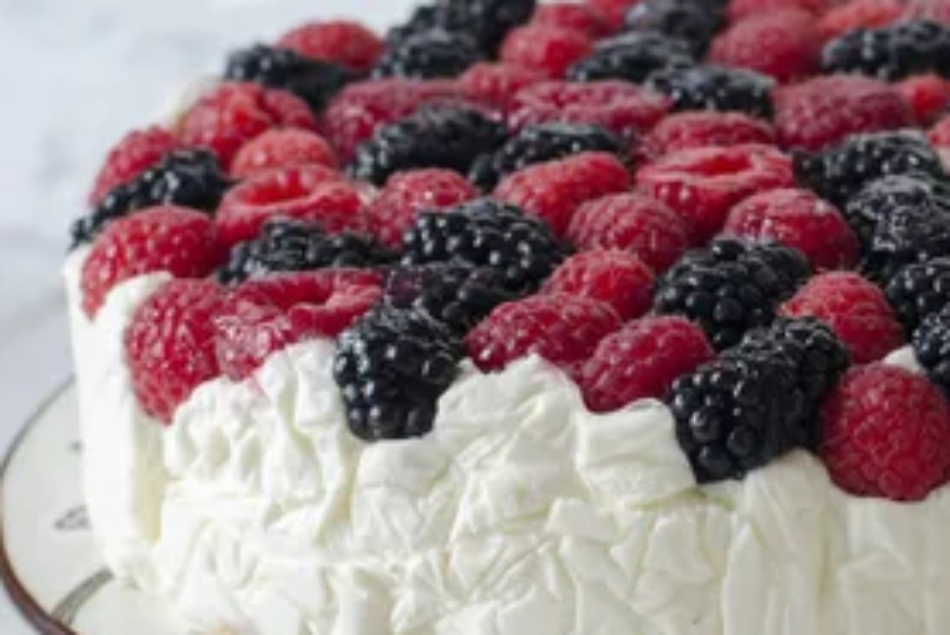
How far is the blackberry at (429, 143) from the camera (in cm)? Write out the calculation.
Edges: (355, 151), (508, 131)
True size ~ 2.5 cm
Apparent size = sqrt((508 - 355)**2 + (151 - 131)**2) = 154 px
Focal length ~ 4740 px
Distance from the camera = focal length * true size / apparent size = 4740 * 2.5 / 154 = 76.9 cm
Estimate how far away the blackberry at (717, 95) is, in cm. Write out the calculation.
Edges: (646, 83), (773, 95)
True size ~ 2.2 cm
Apparent size = sqrt((773 - 646)**2 + (95 - 83)**2) = 128 px
Distance from the camera = focal length * true size / apparent size = 4740 * 2.2 / 128 = 81.5 cm
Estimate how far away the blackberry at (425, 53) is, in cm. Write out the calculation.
Edges: (379, 65), (485, 56)
True size ~ 1.9 cm
Apparent size = sqrt((485 - 379)**2 + (65 - 56)**2) = 106 px
Distance from the camera = focal length * true size / apparent size = 4740 * 1.9 / 106 = 85.0 cm
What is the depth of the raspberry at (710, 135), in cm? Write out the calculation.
Edges: (642, 141), (772, 125)
True size ~ 2.2 cm
Apparent size = sqrt((772 - 642)**2 + (141 - 125)**2) = 131 px
Distance from the camera = focal length * true size / apparent size = 4740 * 2.2 / 131 = 79.6 cm
